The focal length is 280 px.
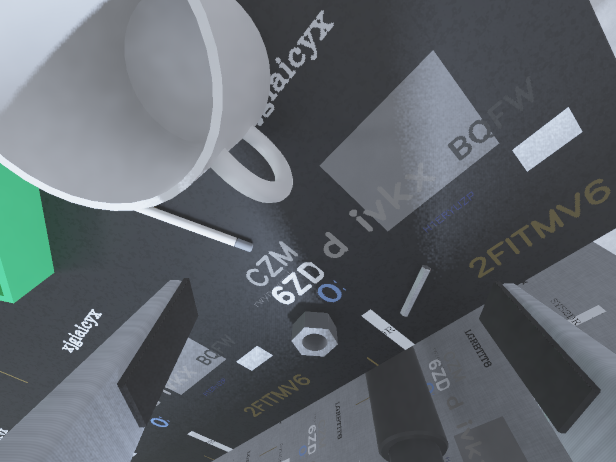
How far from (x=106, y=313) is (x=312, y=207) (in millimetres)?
238

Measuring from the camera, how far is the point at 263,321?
28.3 cm

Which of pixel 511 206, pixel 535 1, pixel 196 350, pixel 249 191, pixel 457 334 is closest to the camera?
pixel 249 191

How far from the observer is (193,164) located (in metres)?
0.145

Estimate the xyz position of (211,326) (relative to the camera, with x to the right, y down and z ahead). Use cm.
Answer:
(-9.9, 9.8, 28.7)

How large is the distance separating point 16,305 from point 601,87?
1.679ft

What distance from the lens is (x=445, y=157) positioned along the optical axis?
200 mm

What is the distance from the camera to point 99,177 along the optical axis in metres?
0.119

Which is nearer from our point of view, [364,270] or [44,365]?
[364,270]

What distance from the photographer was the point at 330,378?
1.067 ft

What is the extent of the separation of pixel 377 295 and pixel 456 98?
169 mm

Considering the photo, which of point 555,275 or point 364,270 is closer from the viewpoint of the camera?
point 364,270

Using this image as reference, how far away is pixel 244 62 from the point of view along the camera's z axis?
11.2cm

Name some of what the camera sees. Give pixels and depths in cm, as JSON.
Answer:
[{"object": "mug", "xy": [127, 95], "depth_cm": 17.2}, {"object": "pen", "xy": [196, 228], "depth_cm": 22.4}, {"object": "nut", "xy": [314, 341], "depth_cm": 28.2}]

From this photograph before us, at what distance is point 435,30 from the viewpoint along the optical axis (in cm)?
16.5

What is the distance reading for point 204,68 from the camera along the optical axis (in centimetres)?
17.3

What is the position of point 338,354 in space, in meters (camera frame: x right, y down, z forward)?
(0.033, 0.134, 0.305)

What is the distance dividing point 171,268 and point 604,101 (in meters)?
0.341
